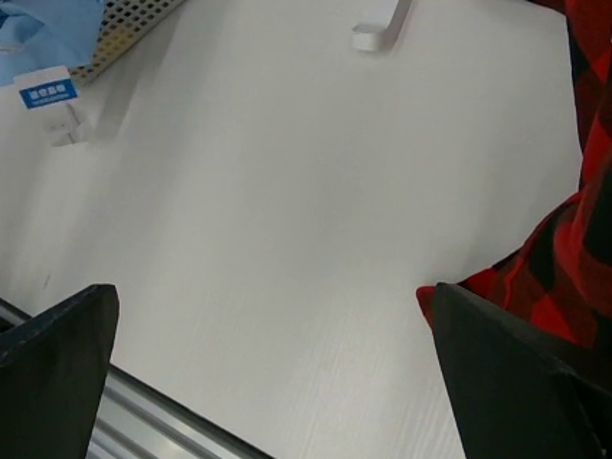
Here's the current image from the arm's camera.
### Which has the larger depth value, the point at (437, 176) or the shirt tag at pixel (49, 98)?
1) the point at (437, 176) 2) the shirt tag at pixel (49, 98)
2) the shirt tag at pixel (49, 98)

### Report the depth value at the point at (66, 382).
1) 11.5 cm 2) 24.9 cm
1) 11.5 cm

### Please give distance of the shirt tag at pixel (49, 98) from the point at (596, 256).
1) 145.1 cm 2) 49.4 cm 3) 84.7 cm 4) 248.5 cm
2) 49.4 cm

